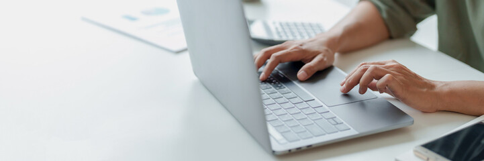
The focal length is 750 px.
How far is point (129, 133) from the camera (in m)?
1.53
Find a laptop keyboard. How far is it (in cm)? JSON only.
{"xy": [296, 111], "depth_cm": 152.5}
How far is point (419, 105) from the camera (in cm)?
155.4
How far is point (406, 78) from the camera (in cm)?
158.7
